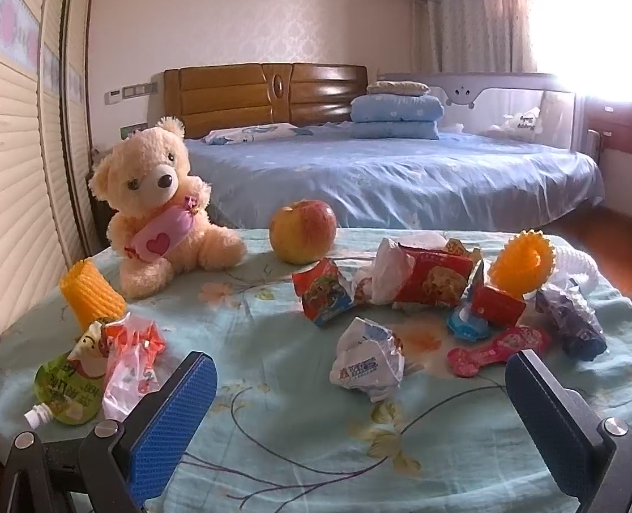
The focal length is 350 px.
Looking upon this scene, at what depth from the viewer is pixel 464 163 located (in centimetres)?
86.1

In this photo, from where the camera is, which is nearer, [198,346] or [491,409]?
[491,409]

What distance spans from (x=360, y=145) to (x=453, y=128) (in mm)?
1133

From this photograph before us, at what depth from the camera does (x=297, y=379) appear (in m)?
0.277

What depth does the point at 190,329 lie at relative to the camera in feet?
1.144

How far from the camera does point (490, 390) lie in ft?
0.779

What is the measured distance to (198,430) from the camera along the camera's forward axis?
228mm

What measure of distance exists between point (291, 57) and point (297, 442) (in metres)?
2.853

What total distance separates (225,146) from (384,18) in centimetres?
220.1

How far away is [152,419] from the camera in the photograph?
2.95 inches

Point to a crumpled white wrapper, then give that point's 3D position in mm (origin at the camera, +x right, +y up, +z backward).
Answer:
(369, 363), at (38, -79, -246)

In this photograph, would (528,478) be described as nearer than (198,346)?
Yes

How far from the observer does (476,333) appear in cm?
29.2

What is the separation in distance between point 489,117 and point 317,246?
2150mm

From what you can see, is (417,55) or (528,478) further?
(417,55)

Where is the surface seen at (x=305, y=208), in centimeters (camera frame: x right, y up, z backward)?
(-1.4, 6.3, -45.8)

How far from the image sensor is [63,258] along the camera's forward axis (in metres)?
1.210

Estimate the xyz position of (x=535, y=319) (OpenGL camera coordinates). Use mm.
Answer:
(227, -67, -309)
